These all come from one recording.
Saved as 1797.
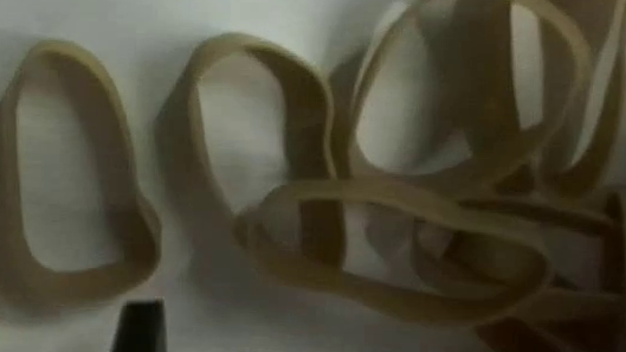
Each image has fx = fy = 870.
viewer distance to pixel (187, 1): 165 mm
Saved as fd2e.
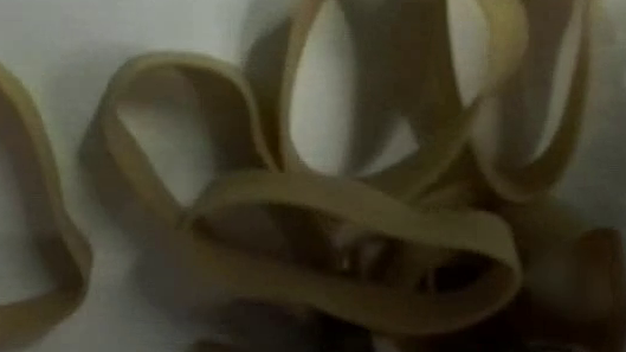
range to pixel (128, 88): 148 mm
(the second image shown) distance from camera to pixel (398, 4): 152 mm
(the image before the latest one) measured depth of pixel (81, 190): 173 mm
